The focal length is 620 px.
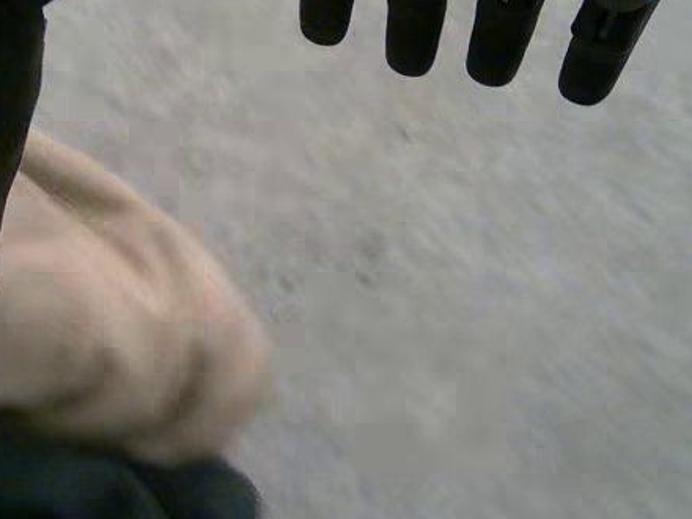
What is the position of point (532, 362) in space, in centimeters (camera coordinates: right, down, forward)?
(17.8, 9.9, 60.3)

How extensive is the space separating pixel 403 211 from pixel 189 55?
0.245m

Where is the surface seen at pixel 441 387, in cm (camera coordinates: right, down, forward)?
(9.0, 12.2, 59.2)

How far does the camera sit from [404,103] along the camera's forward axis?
1.952 ft

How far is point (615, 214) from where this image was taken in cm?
61.7

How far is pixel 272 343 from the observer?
0.573 meters

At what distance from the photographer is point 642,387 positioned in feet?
2.020

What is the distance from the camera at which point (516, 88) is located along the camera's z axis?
0.607 m

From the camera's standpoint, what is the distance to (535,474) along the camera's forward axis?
60.1 centimetres

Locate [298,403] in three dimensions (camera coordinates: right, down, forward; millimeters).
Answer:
(-45, 135, 575)

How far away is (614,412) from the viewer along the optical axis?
0.612 metres

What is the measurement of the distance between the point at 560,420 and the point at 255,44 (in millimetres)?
459

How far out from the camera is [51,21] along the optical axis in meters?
0.557

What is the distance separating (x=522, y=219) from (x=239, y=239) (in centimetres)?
26.9

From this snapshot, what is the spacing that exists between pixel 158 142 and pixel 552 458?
480 millimetres

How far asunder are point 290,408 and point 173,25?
1.215ft

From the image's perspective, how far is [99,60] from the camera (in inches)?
22.11

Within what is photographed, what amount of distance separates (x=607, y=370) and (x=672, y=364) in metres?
0.065
